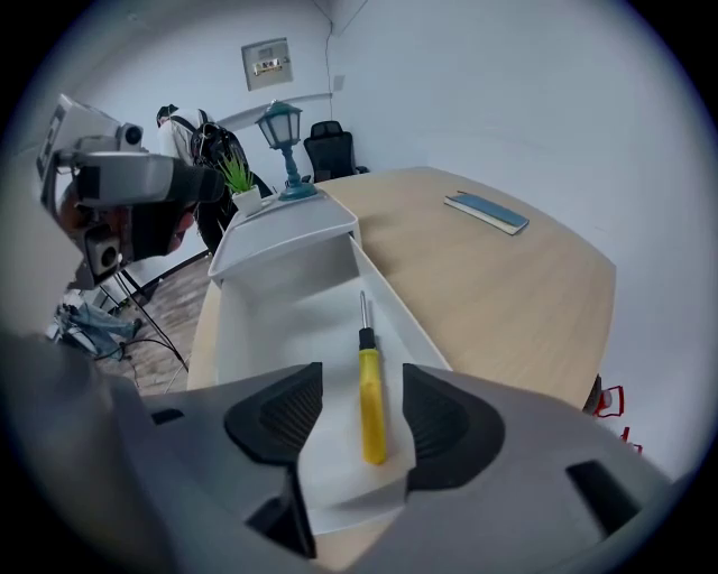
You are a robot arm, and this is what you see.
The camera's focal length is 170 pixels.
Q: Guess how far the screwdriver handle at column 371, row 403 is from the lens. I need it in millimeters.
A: The camera is 119 millimeters from the screwdriver handle at column 371, row 403.
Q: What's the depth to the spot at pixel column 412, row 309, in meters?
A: That's 0.206 meters.
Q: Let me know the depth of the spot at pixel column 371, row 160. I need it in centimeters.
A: 140.4 centimeters or so.
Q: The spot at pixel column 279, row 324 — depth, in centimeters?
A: 19.5 centimeters from the camera.
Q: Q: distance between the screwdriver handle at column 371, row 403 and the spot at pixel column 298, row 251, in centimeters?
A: ~17.2 centimeters
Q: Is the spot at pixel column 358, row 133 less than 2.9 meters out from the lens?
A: Yes.
